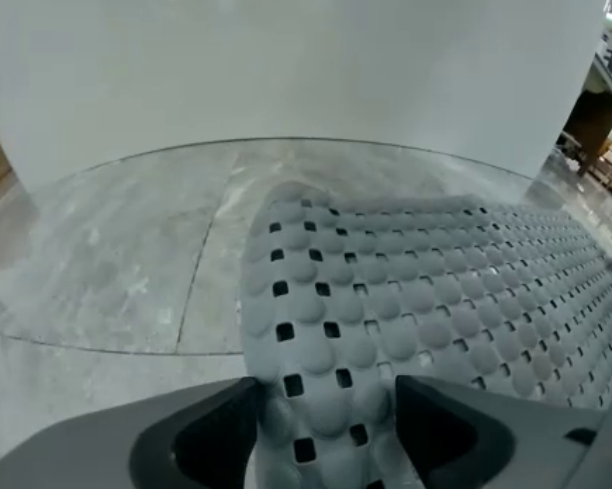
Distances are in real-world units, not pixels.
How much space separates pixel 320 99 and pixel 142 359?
39.3cm

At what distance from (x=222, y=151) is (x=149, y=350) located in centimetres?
30.1

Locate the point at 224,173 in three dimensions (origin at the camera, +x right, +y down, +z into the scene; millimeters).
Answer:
(-106, -94, 269)

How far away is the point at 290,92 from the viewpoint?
12.15 inches

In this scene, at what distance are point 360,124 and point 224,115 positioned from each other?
0.749 ft

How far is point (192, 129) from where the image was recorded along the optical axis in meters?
0.34

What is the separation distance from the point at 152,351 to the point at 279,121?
0.36 m

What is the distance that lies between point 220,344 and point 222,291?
39 millimetres

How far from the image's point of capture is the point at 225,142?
1.140ft

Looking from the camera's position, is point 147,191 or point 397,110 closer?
point 147,191

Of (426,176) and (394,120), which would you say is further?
(394,120)

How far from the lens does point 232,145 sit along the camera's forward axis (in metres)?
0.34

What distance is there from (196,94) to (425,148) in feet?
1.35

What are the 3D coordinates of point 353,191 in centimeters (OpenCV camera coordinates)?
(5.4, -6.2, 24.1)

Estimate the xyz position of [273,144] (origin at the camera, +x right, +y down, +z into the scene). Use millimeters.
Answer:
(-53, -164, 336)

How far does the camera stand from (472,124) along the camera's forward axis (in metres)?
0.33

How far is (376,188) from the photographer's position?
247 millimetres

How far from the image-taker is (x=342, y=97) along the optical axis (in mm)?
315

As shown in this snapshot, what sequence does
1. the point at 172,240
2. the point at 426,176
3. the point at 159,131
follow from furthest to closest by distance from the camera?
1. the point at 159,131
2. the point at 426,176
3. the point at 172,240

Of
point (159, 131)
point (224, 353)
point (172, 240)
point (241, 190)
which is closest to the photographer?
point (224, 353)

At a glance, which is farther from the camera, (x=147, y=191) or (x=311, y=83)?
(x=311, y=83)

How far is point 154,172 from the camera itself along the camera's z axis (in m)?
0.29

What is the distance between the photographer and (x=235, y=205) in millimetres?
217
